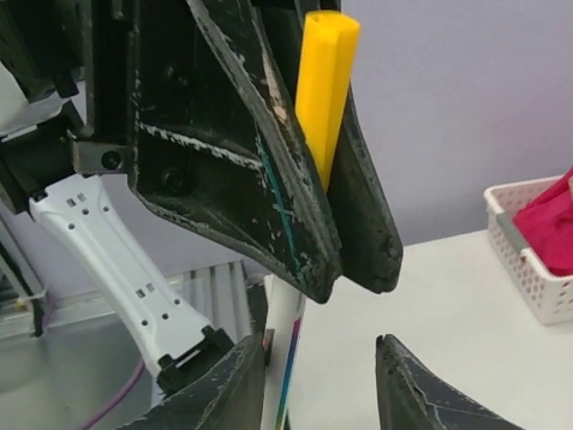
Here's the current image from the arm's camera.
What is the distance that the fingertips are from the yellow marker at column 329, row 28? [cm]

8.2

